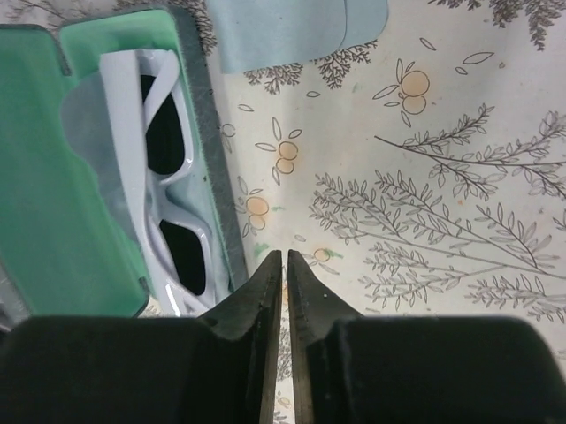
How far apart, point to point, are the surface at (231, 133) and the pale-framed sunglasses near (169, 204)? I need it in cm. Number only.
5.6
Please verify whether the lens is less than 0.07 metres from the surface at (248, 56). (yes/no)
No.
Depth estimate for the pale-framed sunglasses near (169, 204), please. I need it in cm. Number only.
19.3
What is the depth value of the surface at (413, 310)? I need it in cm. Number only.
18.1
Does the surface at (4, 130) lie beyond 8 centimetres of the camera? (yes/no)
Yes.
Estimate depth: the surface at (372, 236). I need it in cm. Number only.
16.9
